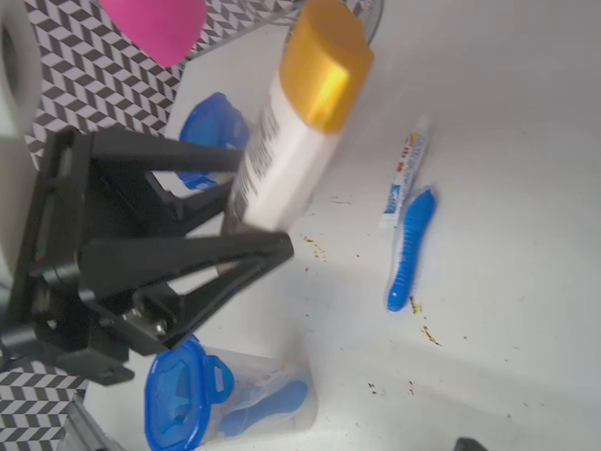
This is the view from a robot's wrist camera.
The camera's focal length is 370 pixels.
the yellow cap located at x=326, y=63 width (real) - 1.0 inches
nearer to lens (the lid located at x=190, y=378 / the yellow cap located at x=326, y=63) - the yellow cap
